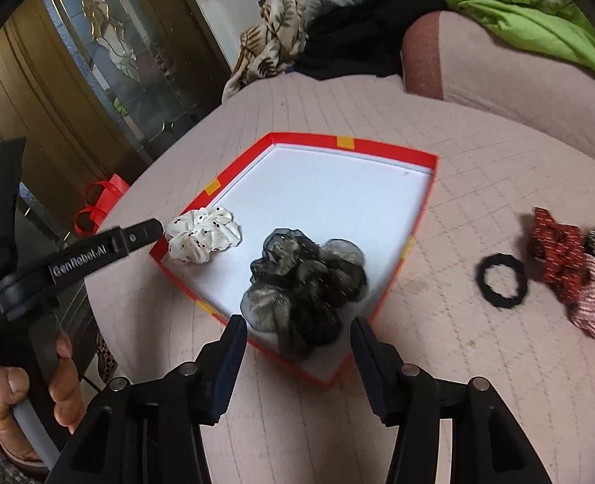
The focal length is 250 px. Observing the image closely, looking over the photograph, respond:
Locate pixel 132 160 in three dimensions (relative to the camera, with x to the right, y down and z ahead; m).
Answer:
(-0.660, -0.337, 0.806)

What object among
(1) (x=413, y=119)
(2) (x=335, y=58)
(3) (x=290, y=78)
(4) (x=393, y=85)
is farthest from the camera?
(3) (x=290, y=78)

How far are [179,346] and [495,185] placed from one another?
0.403 metres

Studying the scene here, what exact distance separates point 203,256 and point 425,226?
9.02 inches

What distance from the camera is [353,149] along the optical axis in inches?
12.21

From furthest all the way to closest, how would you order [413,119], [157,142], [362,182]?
[157,142]
[413,119]
[362,182]

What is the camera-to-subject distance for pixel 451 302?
0.574 ft

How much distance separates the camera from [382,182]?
10.75 inches

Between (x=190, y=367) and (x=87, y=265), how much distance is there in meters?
0.080

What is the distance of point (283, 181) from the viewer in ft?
1.052

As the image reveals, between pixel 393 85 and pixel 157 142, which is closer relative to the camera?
pixel 393 85

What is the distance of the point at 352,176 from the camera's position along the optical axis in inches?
11.54

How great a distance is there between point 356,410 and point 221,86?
1.254 meters

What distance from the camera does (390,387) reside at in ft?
0.199

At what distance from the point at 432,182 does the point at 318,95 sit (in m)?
0.362

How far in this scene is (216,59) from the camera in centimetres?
88.4

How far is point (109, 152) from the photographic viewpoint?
71.5 cm

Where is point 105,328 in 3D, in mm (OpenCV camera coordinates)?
(-299, 130, 286)

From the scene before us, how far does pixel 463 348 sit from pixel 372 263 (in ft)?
0.362

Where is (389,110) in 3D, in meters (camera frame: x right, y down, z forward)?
(0.168, -0.243, 0.392)

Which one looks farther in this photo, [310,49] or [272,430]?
[310,49]

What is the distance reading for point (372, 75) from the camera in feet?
1.632

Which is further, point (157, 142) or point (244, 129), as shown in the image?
point (157, 142)
